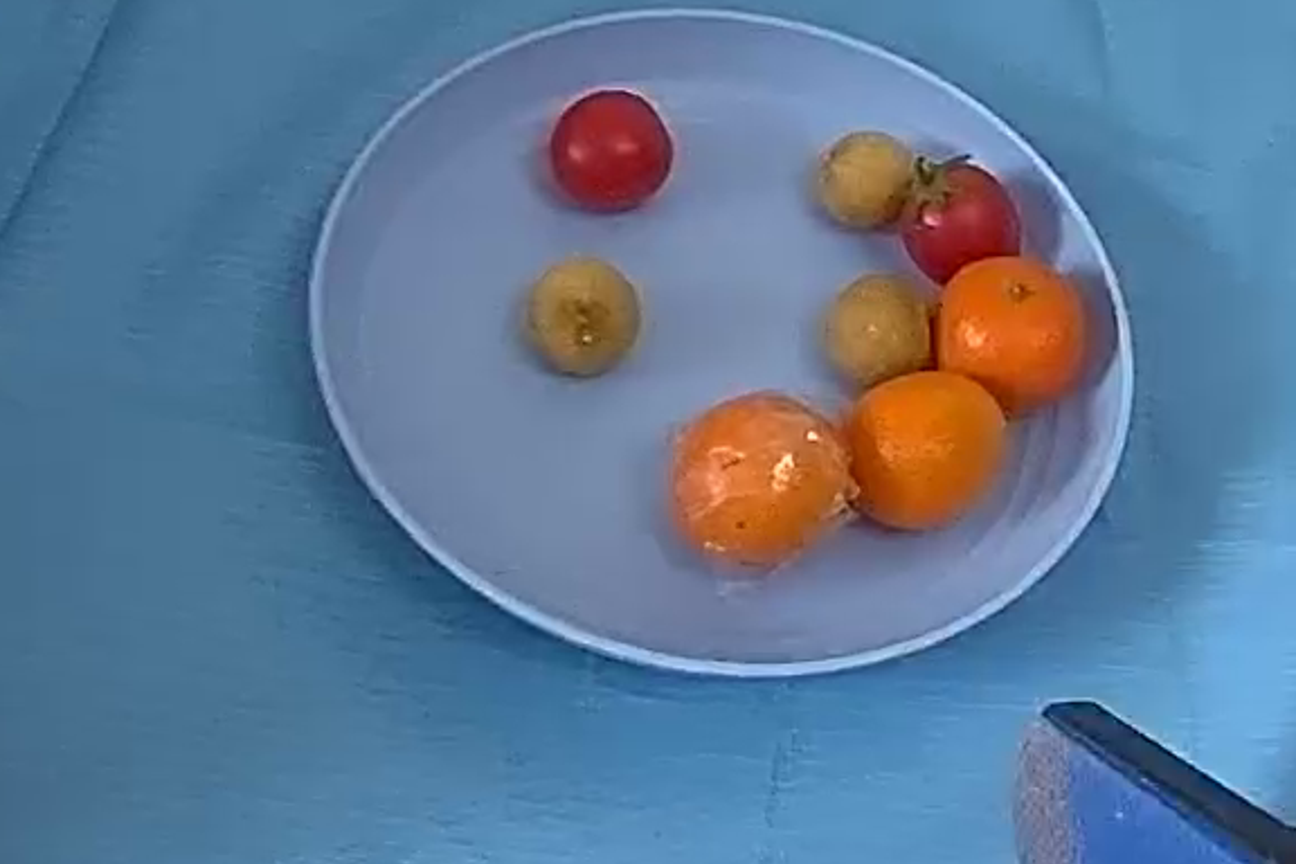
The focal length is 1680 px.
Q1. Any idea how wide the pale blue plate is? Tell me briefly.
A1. Just about 8 in.

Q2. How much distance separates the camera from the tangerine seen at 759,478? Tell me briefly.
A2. Roughly 14 in from the viewpoint.

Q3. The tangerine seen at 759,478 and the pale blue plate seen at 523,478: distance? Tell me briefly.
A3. It's about 2 in.

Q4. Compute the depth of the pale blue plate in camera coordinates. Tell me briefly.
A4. Maybe 15 in.

